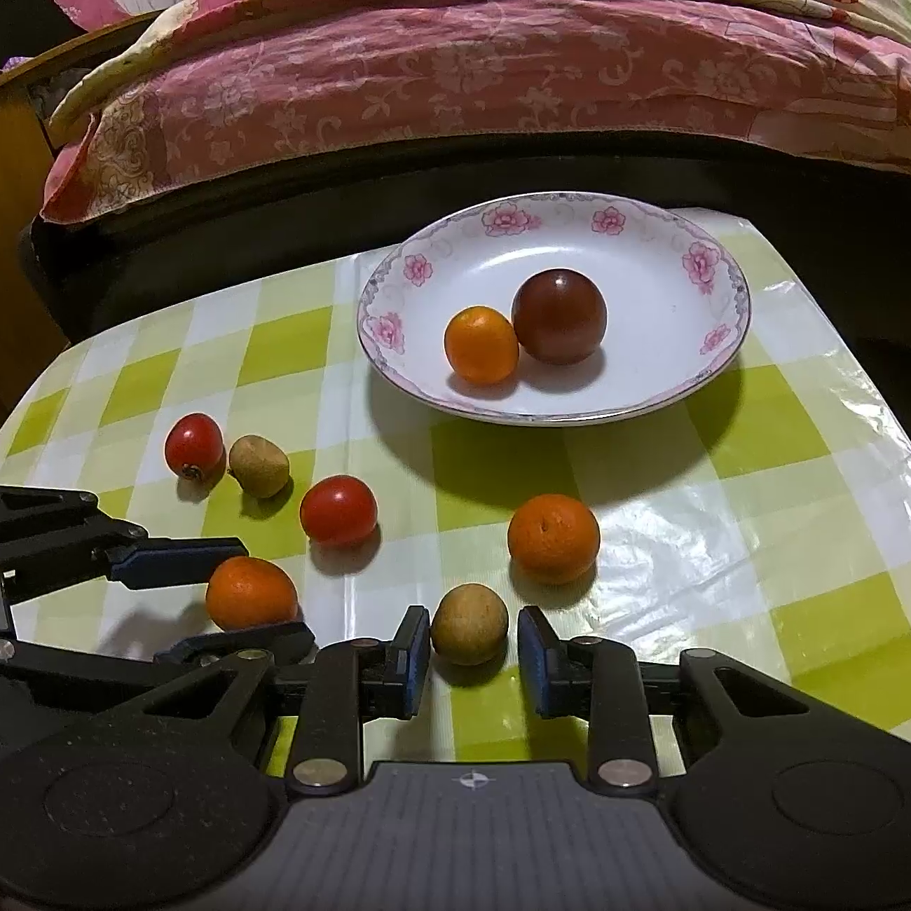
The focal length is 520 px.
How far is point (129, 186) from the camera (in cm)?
28.2
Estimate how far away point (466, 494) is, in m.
0.21
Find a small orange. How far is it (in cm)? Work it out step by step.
Location: (479, 340)
Opposite edges: (468, 307), (493, 383)
Size in the image = √((493 - 468)² + (383 - 307)²) = 80 px
Real size ≈ 3.4 cm
Depth = focal length · real size / size in the image = 520 · 3.4 / 80 = 22.1 cm
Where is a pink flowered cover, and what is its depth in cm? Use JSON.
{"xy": [359, 77], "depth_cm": 24.2}
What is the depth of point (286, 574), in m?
0.18
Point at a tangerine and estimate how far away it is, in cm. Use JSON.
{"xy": [249, 589], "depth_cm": 16.6}
